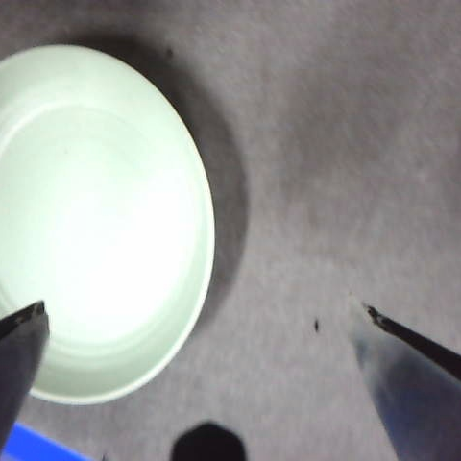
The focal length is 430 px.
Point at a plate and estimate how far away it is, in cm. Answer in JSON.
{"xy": [68, 221], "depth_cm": 27.3}
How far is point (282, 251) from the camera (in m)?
0.23
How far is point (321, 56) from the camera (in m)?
0.22
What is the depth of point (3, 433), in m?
0.11
